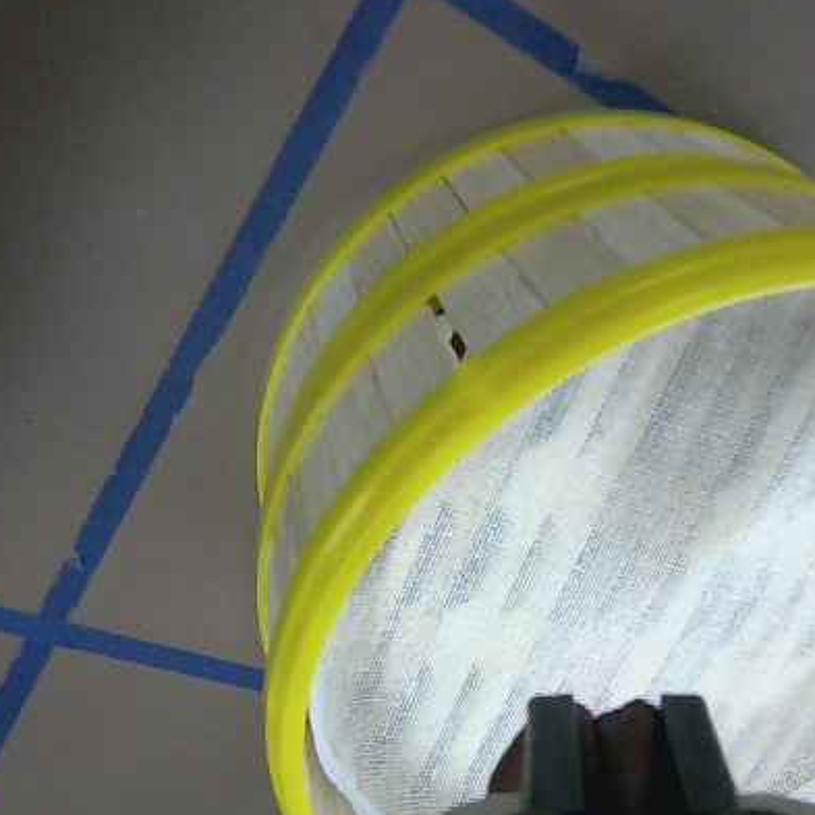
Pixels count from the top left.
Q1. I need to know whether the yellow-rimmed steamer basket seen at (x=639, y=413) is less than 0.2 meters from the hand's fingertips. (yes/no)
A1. yes

